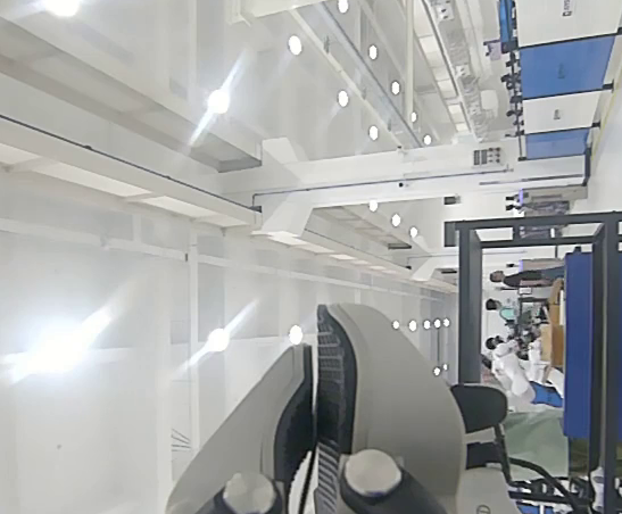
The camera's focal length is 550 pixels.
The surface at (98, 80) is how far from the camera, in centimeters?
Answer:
403.4 cm or so.
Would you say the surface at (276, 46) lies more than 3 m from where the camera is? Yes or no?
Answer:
yes
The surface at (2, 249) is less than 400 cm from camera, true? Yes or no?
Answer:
yes
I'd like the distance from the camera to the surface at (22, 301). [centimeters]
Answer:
The surface at (22, 301) sits about 344.2 cm away.
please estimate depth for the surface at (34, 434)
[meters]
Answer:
The depth is 3.399 m.
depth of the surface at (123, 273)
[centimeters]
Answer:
412.6 cm, roughly.
